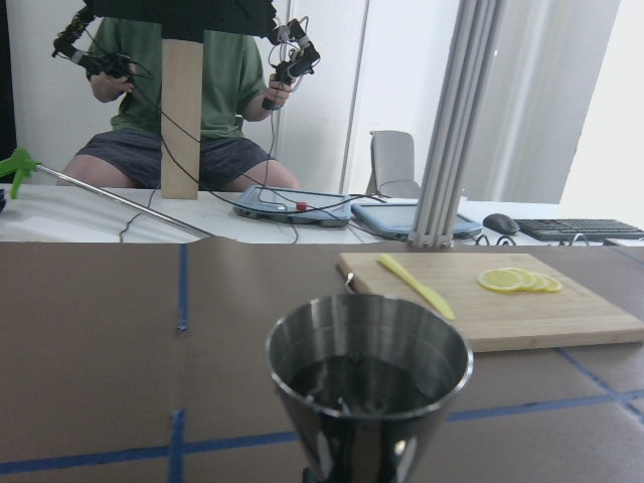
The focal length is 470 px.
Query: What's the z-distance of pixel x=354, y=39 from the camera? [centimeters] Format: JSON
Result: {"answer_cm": 254.9}
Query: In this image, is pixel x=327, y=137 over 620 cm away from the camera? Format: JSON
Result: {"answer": false}
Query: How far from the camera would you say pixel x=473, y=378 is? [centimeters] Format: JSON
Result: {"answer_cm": 44.8}
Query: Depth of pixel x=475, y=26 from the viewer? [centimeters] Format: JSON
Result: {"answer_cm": 65.9}
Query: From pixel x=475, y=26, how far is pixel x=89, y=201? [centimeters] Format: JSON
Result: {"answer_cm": 95.1}
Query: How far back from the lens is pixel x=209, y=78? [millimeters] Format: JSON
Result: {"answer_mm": 1569}
